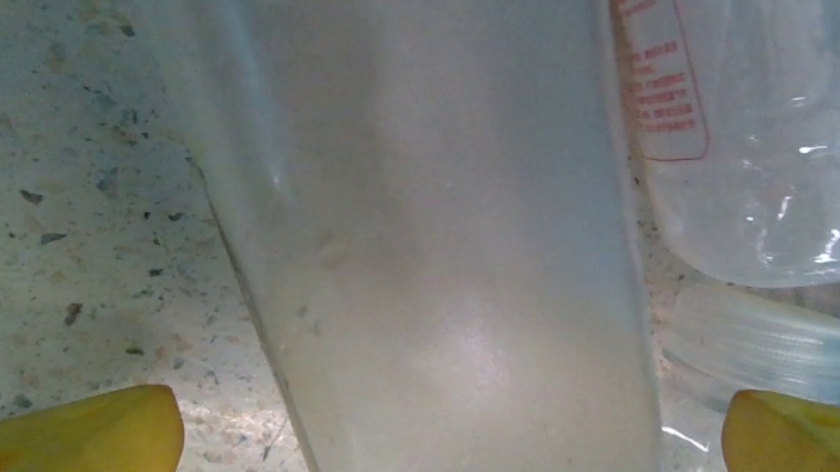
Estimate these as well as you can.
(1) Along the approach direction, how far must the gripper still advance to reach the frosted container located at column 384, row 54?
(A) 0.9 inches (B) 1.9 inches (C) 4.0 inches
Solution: B
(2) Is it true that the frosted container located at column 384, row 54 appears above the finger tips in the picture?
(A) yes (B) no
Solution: A
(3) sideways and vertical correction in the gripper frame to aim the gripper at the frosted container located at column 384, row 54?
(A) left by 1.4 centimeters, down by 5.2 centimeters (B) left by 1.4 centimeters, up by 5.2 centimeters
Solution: B
